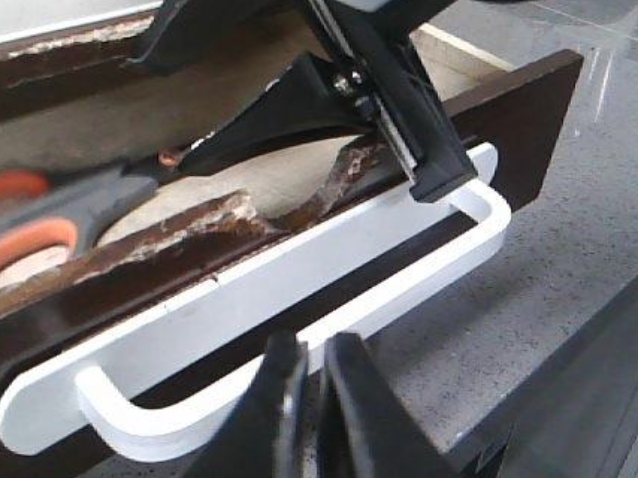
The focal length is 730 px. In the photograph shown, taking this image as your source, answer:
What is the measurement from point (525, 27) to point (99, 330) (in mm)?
716

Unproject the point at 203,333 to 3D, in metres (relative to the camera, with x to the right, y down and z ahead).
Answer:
(-0.035, 0.029, 0.228)

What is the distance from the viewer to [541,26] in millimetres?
812

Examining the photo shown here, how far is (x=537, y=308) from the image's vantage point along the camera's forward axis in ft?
1.510

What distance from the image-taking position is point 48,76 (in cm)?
25.9

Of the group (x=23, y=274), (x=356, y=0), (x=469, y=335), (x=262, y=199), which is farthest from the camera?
(x=469, y=335)

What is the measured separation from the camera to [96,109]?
326 millimetres

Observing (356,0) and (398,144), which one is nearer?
(356,0)

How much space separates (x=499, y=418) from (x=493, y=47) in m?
0.464

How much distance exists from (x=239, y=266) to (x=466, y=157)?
0.078m

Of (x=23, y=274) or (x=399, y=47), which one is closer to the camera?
(x=399, y=47)

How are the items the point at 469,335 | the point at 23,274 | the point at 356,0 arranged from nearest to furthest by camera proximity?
the point at 356,0
the point at 23,274
the point at 469,335

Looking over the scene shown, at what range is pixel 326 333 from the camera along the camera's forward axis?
0.721 feet

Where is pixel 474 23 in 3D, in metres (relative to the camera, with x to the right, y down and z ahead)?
(0.174, -0.242, 0.805)

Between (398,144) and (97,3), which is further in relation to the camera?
(97,3)

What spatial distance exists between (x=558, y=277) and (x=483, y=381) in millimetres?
110

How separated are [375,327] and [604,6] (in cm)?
77.9

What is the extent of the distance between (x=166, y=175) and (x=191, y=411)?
159mm

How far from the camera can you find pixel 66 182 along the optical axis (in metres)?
0.324

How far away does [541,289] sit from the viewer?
1.553ft

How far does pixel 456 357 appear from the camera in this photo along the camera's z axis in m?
0.424

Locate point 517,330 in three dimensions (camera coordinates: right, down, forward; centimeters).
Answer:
(11.8, 5.4, 44.5)

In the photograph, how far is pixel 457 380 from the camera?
0.412 metres
